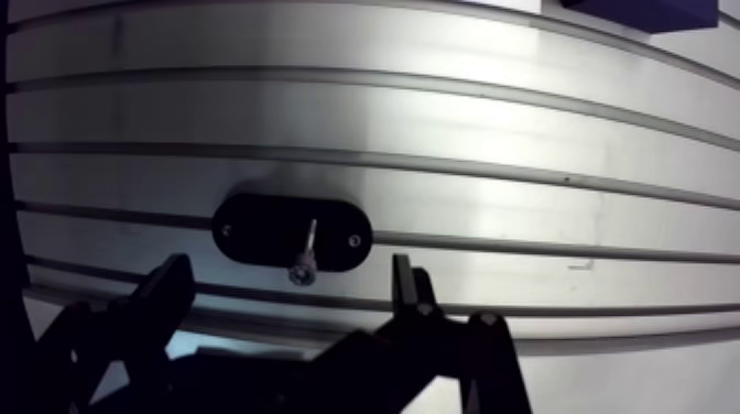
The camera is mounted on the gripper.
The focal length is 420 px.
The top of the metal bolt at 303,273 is 2.1 inches above the table.
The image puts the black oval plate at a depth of 10.2 inches.
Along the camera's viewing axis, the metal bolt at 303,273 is 8.9 inches out.
